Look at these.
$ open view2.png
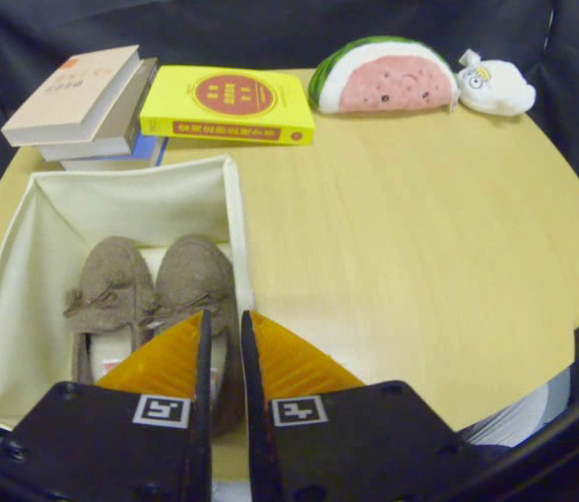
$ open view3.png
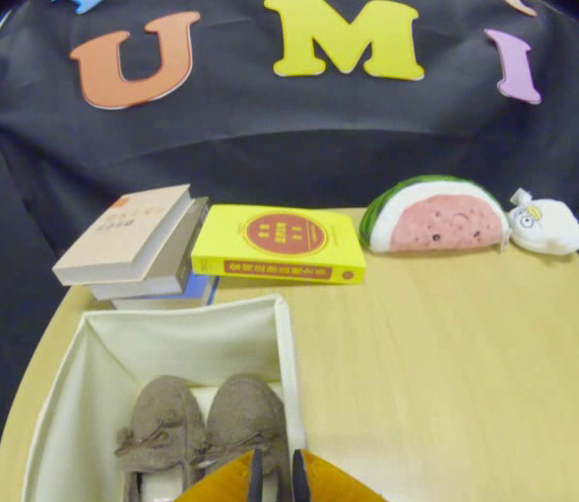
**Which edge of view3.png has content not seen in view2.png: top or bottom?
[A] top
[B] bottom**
A

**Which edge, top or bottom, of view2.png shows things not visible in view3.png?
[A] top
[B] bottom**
B

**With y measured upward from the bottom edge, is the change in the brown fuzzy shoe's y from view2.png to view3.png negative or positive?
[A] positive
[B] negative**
B

